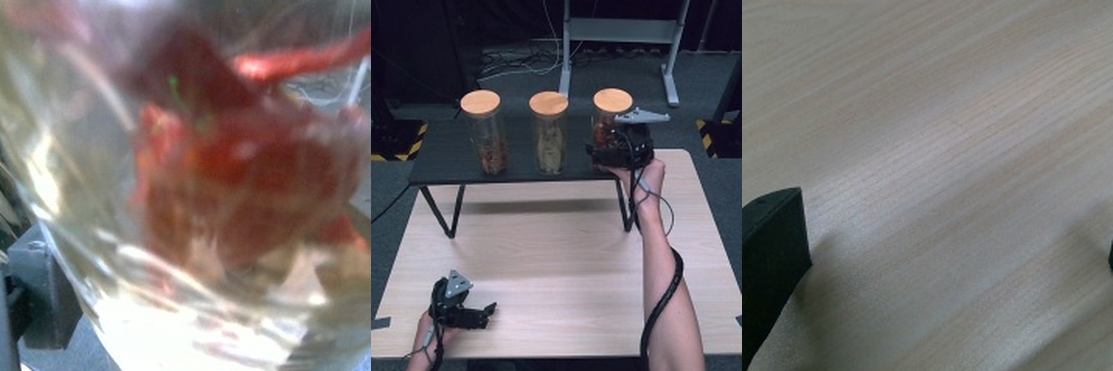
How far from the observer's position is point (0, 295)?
60 millimetres

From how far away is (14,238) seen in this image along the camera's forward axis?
12.3 cm

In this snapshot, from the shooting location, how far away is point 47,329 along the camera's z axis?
7.3 centimetres

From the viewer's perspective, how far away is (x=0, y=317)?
5.6cm

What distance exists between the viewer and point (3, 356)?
1.93 inches

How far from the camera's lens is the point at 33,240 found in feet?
0.238
